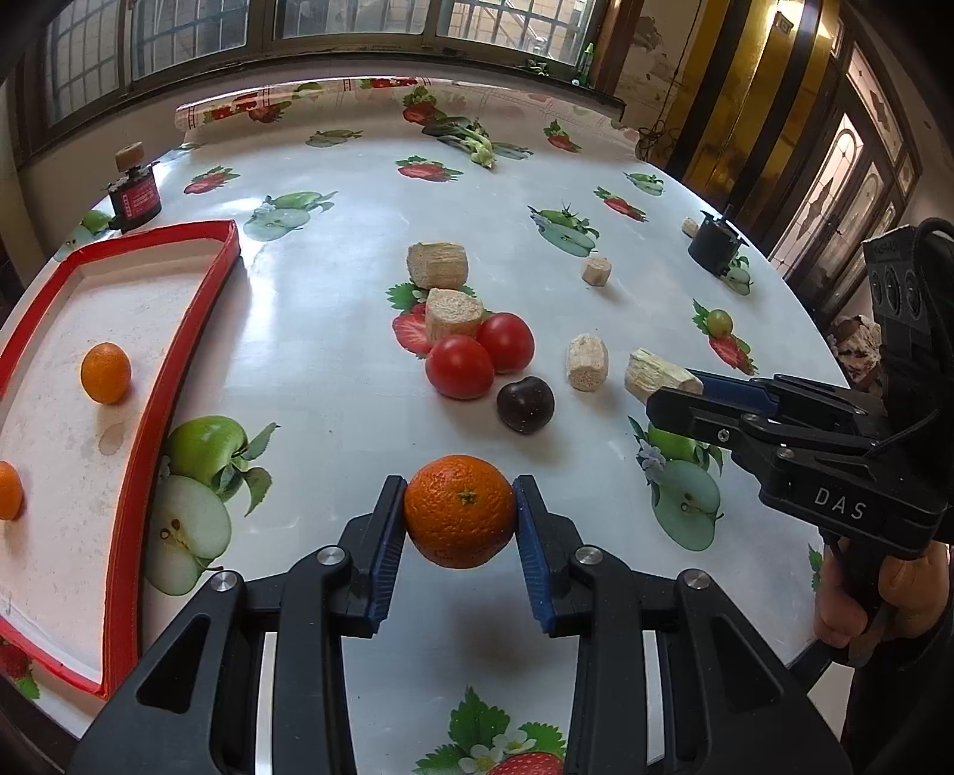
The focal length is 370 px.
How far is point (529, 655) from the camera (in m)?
0.122
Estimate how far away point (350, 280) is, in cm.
23.4
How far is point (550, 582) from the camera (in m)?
0.073
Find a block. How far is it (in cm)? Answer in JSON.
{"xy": [588, 359], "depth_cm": 19.7}
